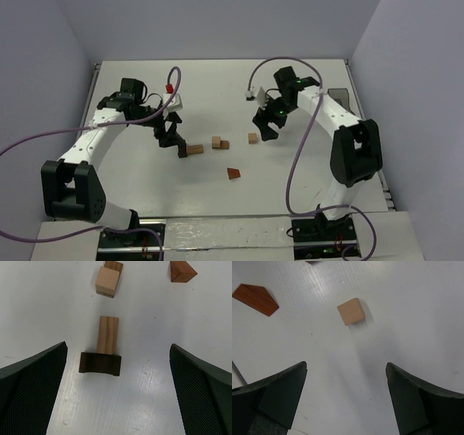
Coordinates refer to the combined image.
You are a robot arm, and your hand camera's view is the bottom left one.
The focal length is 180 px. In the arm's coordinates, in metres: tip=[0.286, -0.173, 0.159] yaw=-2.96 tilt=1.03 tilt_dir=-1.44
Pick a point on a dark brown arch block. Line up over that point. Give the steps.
Dark brown arch block: at (99, 364)
Spot straight below the gripper: (113, 349)
Offset right in the image ≈ -0.020 m
Offset up in the image ≈ -0.022 m
Image right, in the arm's axes = (cos(yaw), sin(yaw)) = (cos(-2.96), sin(-2.96)) = (-0.984, -0.181)
Image up, in the arm's axes = (-sin(yaw), cos(yaw)) = (0.181, -0.984)
Move = offset right × image right + offset up × image up = -0.020 × (-0.984, -0.181) + (-0.022) × (0.181, -0.984) = (0.016, 0.025) m
Goal = tip + move = (0.286, -0.173) + (0.016, 0.025) = (0.302, -0.148) m
Length of the move = √(0.016² + 0.025²) = 0.030 m
Lined up already (within 0.02 m)? 0.030 ≥ 0.02, so no
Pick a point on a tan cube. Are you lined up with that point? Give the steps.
Tan cube: at (105, 281)
Spot straight below the gripper: (113, 349)
Offset right in the image ≈ -0.013 m
Offset up in the image ≈ 0.099 m
Image right, in the arm's axes = (cos(yaw), sin(yaw)) = (cos(-2.96), sin(-2.96)) = (-0.984, -0.181)
Image up, in the arm's axes = (-sin(yaw), cos(yaw)) = (0.181, -0.984)
Move = offset right × image right + offset up × image up = -0.013 × (-0.984, -0.181) + 0.099 × (0.181, -0.984) = (0.031, -0.095) m
Goal = tip + move = (0.286, -0.173) + (0.031, -0.095) = (0.317, -0.268) m
Length of the move = √(0.031² + (-0.095)²) = 0.100 m
Lined up (within 0.02 m)? 0.100 ≥ 0.02, so no
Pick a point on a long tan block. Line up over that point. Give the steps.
Long tan block: at (108, 335)
Spot straight below the gripper: (113, 349)
Offset right in the image ≈ -0.009 m
Offset up in the image ≈ 0.023 m
Image right, in the arm's axes = (cos(yaw), sin(yaw)) = (cos(-2.96), sin(-2.96)) = (-0.984, -0.181)
Image up, in the arm's axes = (-sin(yaw), cos(yaw)) = (0.181, -0.984)
Move = offset right × image right + offset up × image up = -0.009 × (-0.984, -0.181) + 0.023 × (0.181, -0.984) = (0.013, -0.021) m
Goal = tip + move = (0.286, -0.173) + (0.013, -0.021) = (0.299, -0.194) m
Length of the move = √(0.013² + (-0.021)²) = 0.025 m
Lined up already (within 0.02 m)? 0.025 ≥ 0.02, so no
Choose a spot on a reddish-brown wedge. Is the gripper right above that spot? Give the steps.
Reddish-brown wedge: at (182, 271)
Spot straight below the gripper: (113, 349)
Offset right in the image ≈ 0.106 m
Offset up in the image ≈ 0.124 m
Image right, in the arm's axes = (cos(yaw), sin(yaw)) = (cos(-2.96), sin(-2.96)) = (-0.984, -0.181)
Image up, in the arm's axes = (-sin(yaw), cos(yaw)) = (0.181, -0.984)
Move = offset right × image right + offset up × image up = 0.106 × (-0.984, -0.181) + 0.124 × (0.181, -0.984) = (-0.082, -0.141) m
Goal = tip + move = (0.286, -0.173) + (-0.082, -0.141) = (0.204, -0.314) m
Length of the move = √((-0.082)² + (-0.141)²) = 0.163 m
Lined up (within 0.02 m)? 0.163 ≥ 0.02, so no
